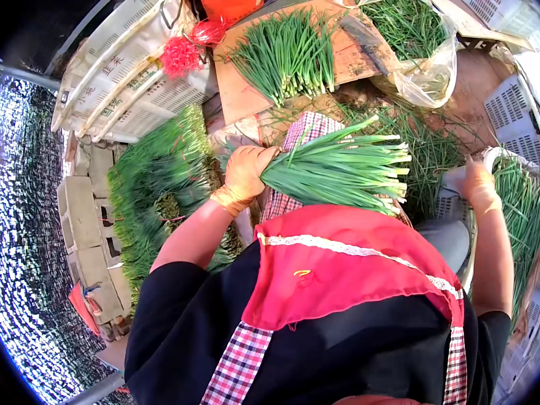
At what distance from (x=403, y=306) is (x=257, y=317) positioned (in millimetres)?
121

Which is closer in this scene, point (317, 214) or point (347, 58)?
point (317, 214)

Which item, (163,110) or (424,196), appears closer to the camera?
(424,196)

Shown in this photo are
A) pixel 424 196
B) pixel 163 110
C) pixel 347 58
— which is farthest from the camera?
pixel 163 110

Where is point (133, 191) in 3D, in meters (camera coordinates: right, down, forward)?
(-0.734, -0.055, 0.941)

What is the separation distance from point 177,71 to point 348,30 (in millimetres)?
543

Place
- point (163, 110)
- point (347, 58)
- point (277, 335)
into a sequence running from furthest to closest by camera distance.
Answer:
1. point (163, 110)
2. point (347, 58)
3. point (277, 335)

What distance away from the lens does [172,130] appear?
84.4 centimetres

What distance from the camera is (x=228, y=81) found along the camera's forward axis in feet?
1.881

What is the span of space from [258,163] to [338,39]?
49.5 centimetres

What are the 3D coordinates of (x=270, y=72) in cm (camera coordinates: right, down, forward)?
(-0.5, -35.6, 48.9)

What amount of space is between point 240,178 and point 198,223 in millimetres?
102

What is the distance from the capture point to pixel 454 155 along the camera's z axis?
552 mm

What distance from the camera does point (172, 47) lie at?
414 mm

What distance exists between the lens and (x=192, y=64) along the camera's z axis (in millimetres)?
489

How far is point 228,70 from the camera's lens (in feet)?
1.886

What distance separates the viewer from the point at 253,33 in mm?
517

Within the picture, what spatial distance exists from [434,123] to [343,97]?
0.400 metres

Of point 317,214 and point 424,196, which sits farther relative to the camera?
point 424,196

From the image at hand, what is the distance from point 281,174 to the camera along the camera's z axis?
32.8 centimetres

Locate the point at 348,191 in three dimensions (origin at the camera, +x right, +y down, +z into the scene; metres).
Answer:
(0.108, -0.015, 0.275)

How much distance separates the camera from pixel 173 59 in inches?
17.10

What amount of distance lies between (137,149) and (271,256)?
106.8 cm
